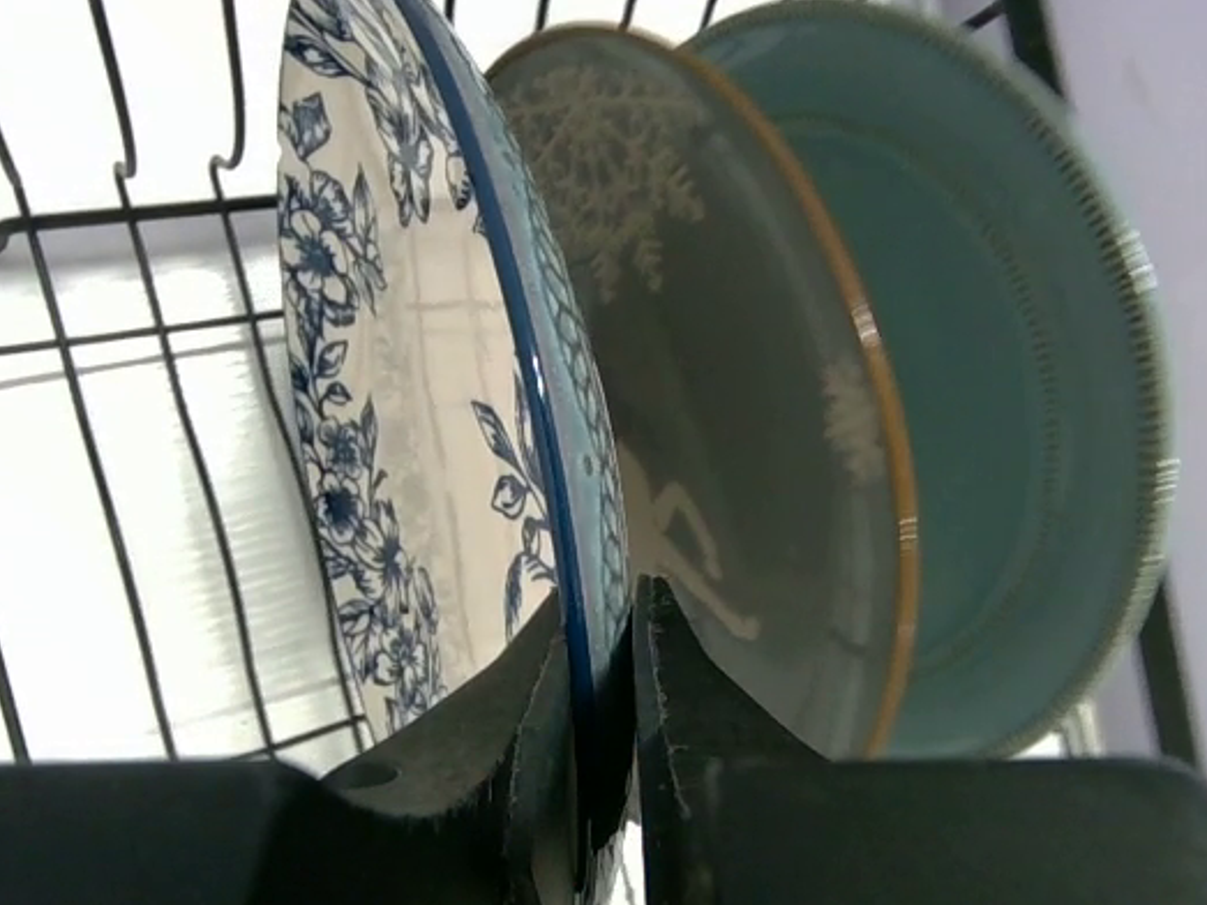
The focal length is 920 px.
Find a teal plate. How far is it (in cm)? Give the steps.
Location: (1007, 278)
Endpoints: (876, 6), (1074, 703)
Apparent span = √((1074 − 876)² + (703 − 6)²) = 725 px
True span ≈ 16.8 cm
Depth = focal length × true span ÷ apparent span = 920 × 16.8 ÷ 725 = 21.3 cm
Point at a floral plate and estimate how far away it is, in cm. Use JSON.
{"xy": [448, 407], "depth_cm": 19.0}
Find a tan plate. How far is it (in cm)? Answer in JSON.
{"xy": [700, 243], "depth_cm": 18.9}
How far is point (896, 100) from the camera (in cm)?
21.4
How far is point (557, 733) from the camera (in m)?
0.085
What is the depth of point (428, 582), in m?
0.214
